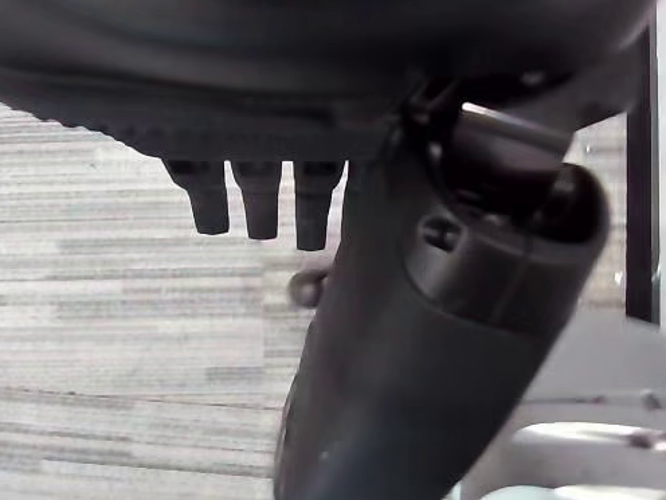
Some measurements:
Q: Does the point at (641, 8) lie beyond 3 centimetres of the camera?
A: Yep
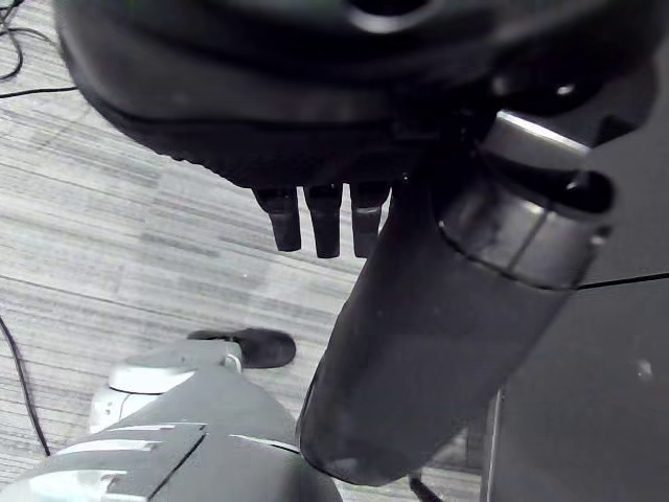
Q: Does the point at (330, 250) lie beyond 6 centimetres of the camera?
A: Yep
